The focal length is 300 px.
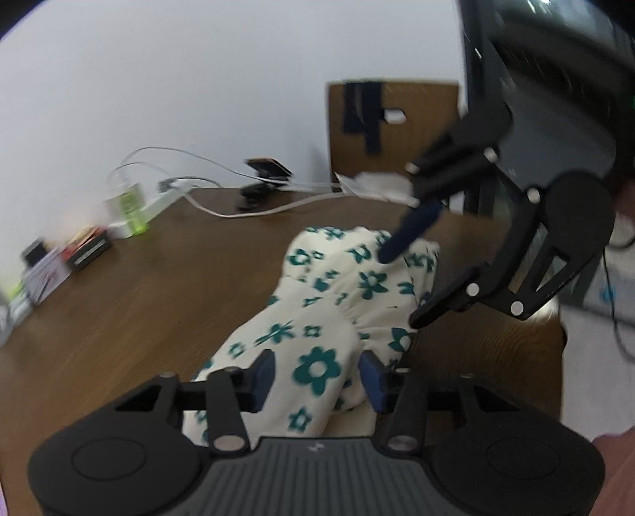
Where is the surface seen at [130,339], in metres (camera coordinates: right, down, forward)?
(-0.192, 0.056, 0.258)

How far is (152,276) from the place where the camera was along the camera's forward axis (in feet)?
1.133

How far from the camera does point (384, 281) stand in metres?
0.219

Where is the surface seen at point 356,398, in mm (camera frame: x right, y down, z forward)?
(24, 70, 173)

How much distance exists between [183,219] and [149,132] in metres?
0.291

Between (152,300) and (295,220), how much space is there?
210mm

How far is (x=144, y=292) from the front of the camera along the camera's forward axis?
1.045 ft

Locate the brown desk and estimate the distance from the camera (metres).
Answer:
[139,286], 0.333 metres

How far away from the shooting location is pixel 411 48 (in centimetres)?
70.4

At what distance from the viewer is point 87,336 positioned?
0.272 meters

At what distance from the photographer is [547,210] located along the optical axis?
0.380ft

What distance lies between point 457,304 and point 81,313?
43.4 centimetres

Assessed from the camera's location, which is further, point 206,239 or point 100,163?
point 100,163

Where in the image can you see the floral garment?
(318, 318)

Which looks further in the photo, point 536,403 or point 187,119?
point 187,119

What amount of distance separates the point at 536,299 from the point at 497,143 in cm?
9.8

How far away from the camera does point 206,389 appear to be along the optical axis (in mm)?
85

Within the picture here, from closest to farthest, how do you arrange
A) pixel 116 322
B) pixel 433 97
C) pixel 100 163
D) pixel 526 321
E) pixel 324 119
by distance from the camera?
pixel 526 321 < pixel 116 322 < pixel 100 163 < pixel 433 97 < pixel 324 119

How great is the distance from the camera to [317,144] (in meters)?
1.041
